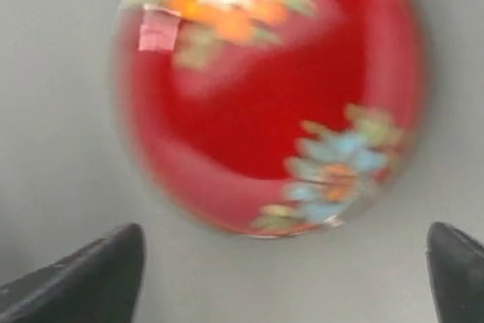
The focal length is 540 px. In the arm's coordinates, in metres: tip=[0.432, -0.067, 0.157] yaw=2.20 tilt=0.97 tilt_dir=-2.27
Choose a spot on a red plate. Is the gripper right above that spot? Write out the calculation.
Red plate: at (273, 38)
Where the gripper would land: (370, 216)
Gap right in the image ≈ -0.045 m
Gap up in the image ≈ 0.089 m
Image right, in the arm's axes = (cos(yaw), sin(yaw)) = (cos(2.20), sin(2.20)) = (-0.589, 0.808)
Image up, in the arm's axes = (-sin(yaw), cos(yaw)) = (-0.808, -0.589)
Move = gap right × image right + gap up × image up = -0.045 × (-0.589, 0.808) + 0.089 × (-0.808, -0.589) = (-0.045, -0.089) m
Target = tip + move = (0.432, -0.067) + (-0.045, -0.089) = (0.387, -0.156) m
Distance to move = √((-0.045)² + (-0.089)²) = 0.100 m
Lined up (within 0.02 m)? 0.100 ≥ 0.02, so no
